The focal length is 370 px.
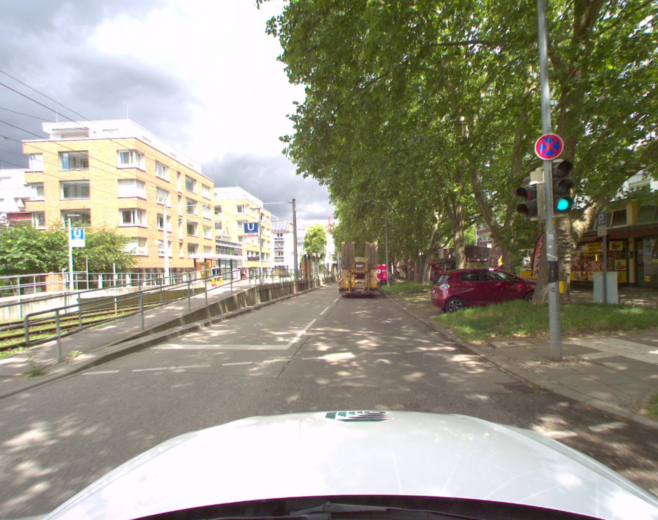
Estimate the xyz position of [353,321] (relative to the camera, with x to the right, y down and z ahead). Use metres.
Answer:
(0.82, 1.98, 11.93)

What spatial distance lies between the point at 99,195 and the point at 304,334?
35242mm

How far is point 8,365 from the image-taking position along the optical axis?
6524 mm

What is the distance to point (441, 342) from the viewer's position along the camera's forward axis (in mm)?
8112

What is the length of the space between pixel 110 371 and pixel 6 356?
3484 millimetres

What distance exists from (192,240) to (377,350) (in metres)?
44.0

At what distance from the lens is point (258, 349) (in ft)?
25.2

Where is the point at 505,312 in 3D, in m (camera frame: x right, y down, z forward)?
(4.61, 1.35, 9.31)

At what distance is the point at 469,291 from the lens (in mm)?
12202

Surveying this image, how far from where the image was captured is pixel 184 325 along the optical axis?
10460 millimetres

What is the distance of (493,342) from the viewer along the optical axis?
7437mm

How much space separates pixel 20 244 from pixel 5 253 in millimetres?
1915

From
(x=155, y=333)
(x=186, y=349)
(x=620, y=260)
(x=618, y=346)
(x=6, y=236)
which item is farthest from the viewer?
(x=6, y=236)

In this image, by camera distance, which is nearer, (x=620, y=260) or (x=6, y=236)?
(x=620, y=260)

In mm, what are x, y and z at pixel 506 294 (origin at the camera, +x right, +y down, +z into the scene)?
(5989, 1150, 12058)

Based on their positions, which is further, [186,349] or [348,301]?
[348,301]

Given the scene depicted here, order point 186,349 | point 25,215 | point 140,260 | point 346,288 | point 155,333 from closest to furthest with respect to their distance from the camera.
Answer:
point 186,349
point 155,333
point 346,288
point 140,260
point 25,215

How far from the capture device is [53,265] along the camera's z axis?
82.2 feet

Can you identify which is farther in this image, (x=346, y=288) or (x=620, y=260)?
(x=346, y=288)

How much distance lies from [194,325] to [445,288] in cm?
805

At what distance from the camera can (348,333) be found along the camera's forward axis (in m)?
9.50

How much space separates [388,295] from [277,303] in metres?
8.46

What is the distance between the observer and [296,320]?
12.4 metres
